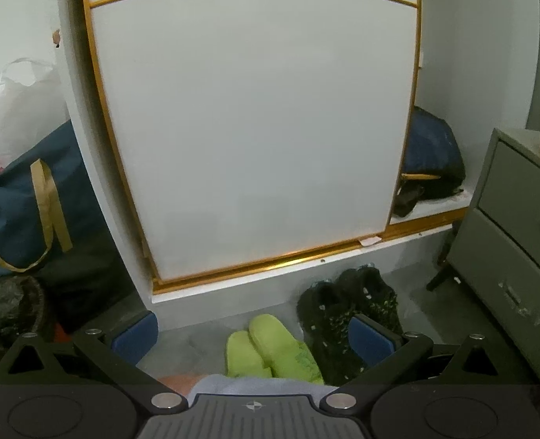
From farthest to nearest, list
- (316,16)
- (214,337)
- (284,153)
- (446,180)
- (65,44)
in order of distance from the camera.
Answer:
(446,180), (214,337), (284,153), (316,16), (65,44)

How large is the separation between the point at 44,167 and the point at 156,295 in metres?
0.377

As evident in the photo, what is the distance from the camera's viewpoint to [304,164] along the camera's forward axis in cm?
53.8

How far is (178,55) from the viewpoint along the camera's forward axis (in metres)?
0.364

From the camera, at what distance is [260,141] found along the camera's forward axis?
0.487 m

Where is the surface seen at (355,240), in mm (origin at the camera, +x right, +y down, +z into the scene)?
(211, 50, 704)

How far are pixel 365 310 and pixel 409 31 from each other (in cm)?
56.4

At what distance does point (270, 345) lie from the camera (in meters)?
0.574

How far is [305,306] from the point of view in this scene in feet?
2.112

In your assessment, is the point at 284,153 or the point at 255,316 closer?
the point at 284,153

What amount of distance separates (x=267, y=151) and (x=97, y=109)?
29.3cm

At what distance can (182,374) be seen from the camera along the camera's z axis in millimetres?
548

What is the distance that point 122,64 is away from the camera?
34.3 centimetres

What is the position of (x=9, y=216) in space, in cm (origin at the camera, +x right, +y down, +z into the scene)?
(-53.6, -2.2, 43.2)

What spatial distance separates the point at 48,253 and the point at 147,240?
0.268 m

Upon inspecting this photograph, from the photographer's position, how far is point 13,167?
44.0 centimetres

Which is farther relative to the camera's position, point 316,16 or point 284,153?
point 284,153

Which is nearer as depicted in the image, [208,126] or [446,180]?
[208,126]

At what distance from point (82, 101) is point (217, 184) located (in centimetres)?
26.9

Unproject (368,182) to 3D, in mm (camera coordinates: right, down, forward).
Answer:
(212, -82, 611)

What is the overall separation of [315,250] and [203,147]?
1.173 feet

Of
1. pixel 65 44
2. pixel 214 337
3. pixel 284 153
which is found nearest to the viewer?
pixel 65 44

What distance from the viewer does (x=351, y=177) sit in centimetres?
59.0
